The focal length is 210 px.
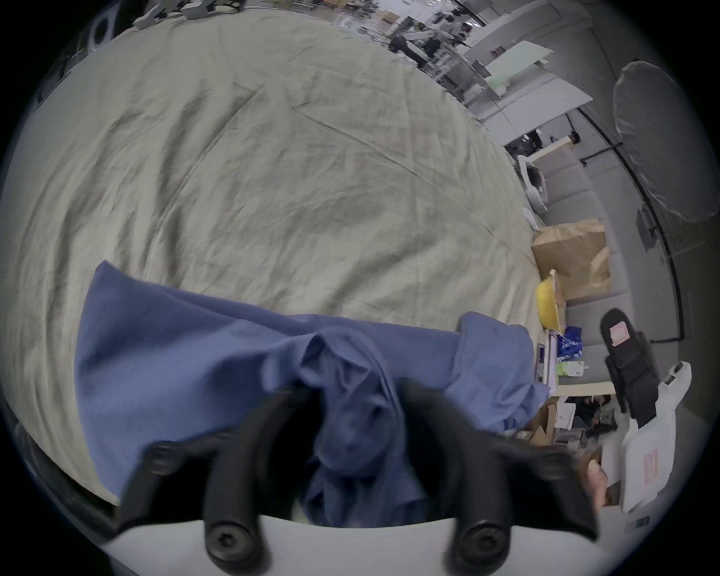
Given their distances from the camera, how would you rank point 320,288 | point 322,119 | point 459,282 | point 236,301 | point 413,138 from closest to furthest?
point 236,301, point 320,288, point 322,119, point 459,282, point 413,138

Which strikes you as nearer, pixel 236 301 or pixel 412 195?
pixel 236 301

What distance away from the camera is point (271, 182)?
138 millimetres

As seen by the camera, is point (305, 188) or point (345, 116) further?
point (345, 116)

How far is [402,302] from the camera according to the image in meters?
0.18

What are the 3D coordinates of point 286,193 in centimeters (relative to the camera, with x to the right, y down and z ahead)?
(-5.5, -7.2, 14.3)

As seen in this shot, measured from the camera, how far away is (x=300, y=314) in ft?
0.44

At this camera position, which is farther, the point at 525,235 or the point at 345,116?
the point at 525,235

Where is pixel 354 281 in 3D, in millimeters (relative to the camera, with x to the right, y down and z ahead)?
(-4, -6, 159)

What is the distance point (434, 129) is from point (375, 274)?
35.4 cm

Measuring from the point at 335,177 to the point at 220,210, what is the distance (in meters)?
0.10

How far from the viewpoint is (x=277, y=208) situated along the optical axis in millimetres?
138

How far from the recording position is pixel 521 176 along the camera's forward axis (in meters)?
0.67

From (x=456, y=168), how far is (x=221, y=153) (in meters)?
0.35

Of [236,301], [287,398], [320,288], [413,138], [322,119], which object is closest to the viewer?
[287,398]

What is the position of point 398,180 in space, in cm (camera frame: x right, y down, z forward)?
(4.2, -12.0, 21.3)

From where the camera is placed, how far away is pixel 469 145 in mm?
409

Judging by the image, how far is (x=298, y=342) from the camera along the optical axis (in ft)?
0.38

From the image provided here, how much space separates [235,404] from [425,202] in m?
0.26

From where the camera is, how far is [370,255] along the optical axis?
6.76 inches

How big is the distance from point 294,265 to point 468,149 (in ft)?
1.66

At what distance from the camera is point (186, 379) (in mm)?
82

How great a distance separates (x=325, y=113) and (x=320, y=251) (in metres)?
0.17
